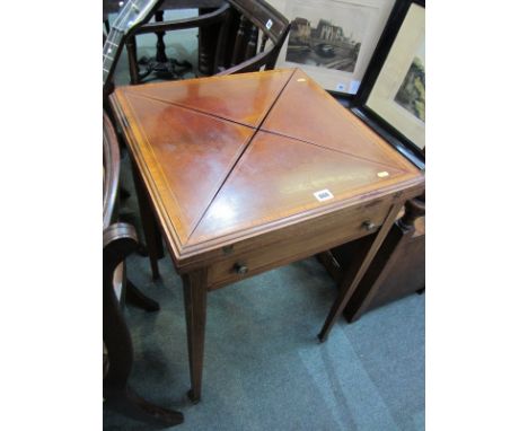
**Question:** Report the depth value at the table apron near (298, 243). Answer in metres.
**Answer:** 0.891 metres

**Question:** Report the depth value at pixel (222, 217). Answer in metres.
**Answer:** 0.775 metres

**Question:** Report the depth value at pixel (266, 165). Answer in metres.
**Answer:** 0.899 metres

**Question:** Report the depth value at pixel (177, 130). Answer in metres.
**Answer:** 0.940 metres

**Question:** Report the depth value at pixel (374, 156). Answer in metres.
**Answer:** 0.970 metres

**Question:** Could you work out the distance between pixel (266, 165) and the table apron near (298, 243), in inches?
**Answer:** 7.1 inches

